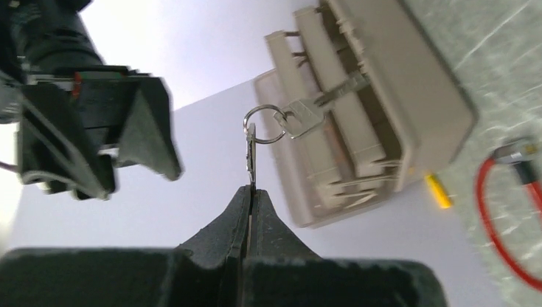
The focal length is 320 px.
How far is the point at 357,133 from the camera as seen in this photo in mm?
523

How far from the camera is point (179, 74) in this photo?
0.92 metres

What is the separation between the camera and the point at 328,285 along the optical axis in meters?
0.03

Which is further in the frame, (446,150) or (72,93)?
(446,150)

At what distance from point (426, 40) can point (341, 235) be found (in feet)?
1.42

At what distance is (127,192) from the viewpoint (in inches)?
37.09

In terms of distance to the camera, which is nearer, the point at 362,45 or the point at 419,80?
the point at 419,80

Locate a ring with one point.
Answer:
(263, 124)

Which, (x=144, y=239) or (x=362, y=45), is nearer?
(x=362, y=45)

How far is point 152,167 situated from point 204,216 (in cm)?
64.5

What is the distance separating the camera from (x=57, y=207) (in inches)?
39.26

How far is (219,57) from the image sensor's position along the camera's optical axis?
0.90 meters

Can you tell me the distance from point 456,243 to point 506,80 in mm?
407

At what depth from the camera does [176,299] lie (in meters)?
0.04

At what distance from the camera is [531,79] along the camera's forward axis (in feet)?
1.06

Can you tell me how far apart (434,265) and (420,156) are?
29.7 cm

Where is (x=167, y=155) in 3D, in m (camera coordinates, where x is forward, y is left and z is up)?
(0.207, 0.067, -0.001)

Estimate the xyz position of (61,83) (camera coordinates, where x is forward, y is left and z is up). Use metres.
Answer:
(0.206, 0.137, 0.046)
